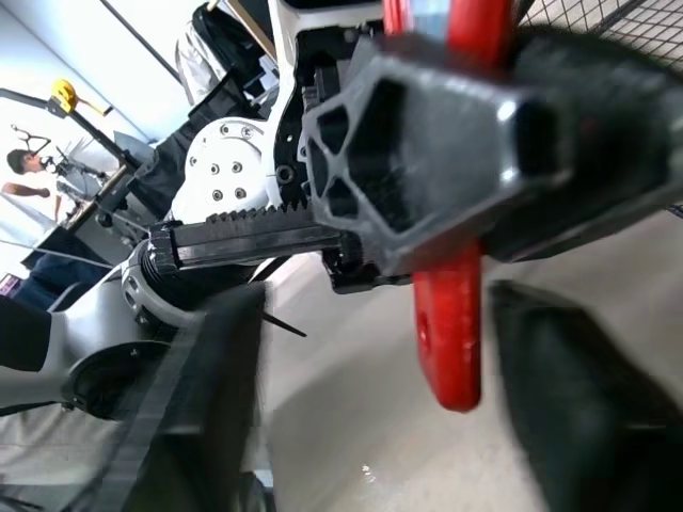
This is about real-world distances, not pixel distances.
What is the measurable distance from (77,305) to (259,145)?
0.16 metres

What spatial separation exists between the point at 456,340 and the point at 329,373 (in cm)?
21.1

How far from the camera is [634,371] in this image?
0.06 metres

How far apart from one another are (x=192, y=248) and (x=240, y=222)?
1.6 cm

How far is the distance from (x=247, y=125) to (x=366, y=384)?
0.502 ft

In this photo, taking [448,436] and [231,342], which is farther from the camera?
[448,436]

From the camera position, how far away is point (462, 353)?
0.06m

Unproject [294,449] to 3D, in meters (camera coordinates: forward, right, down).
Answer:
(0.244, -0.025, 0.115)

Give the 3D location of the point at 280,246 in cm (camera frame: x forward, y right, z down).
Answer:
(11.2, -1.5, -0.2)

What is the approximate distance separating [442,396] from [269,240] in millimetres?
62

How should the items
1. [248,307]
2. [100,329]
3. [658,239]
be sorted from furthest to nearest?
[100,329] → [658,239] → [248,307]

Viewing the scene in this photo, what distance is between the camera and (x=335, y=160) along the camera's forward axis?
65 mm

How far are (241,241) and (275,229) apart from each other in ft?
0.03

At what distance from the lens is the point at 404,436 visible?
7.99 inches

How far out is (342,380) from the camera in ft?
0.83

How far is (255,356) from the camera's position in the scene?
0.283ft

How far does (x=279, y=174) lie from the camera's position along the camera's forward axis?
0.13 meters

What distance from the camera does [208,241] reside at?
0.378ft

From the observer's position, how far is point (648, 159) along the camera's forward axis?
4.2 centimetres

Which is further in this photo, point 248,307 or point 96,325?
point 96,325

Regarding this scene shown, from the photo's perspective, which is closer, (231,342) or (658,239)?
(231,342)

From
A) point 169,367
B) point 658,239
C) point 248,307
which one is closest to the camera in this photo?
point 169,367

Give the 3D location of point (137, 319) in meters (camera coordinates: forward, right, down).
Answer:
(0.224, -0.107, 0.035)
